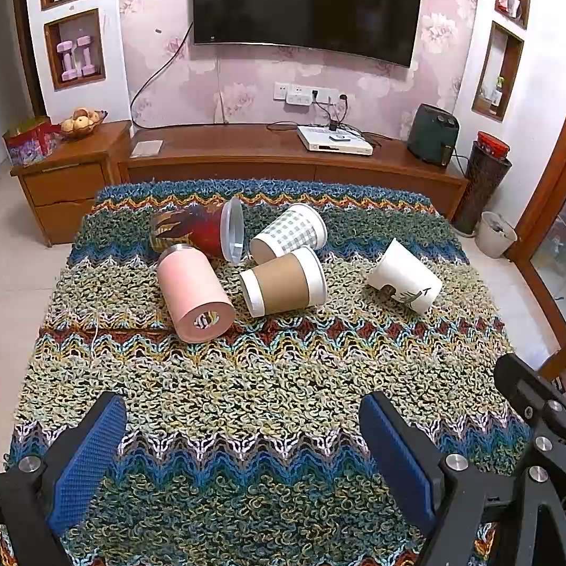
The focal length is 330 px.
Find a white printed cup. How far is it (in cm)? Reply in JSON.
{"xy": [405, 276], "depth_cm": 35.5}
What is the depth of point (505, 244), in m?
1.386
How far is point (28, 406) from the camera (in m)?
0.302
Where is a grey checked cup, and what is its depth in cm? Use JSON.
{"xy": [288, 233], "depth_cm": 39.0}
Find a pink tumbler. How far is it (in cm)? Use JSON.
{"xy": [194, 291], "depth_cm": 32.3}
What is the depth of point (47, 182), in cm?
115.7
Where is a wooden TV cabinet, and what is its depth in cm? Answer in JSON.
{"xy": [291, 159], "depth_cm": 127.9}
